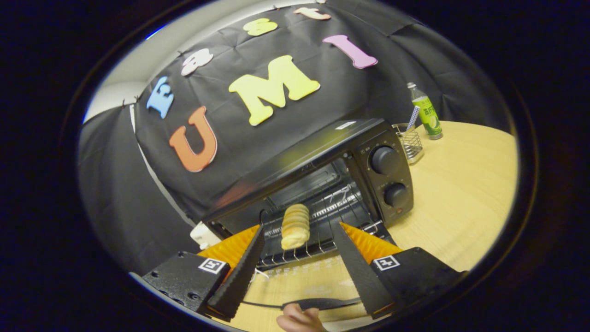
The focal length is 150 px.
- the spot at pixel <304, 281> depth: 19 centimetres
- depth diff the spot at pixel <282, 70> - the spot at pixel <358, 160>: 38 centimetres
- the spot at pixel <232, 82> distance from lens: 56 centimetres
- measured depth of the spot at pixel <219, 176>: 62 centimetres
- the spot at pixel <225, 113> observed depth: 58 centimetres
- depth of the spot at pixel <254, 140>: 58 centimetres
